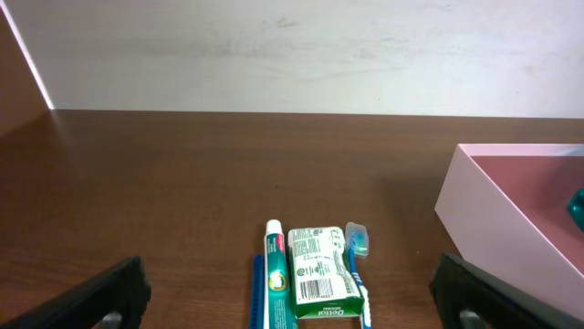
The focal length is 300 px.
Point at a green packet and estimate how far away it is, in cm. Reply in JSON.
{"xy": [327, 297], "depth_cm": 23.4}
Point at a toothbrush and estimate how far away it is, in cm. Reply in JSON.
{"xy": [356, 231], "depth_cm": 32.1}
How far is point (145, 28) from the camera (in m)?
0.54
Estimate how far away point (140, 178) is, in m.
0.42
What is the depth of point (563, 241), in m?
0.32
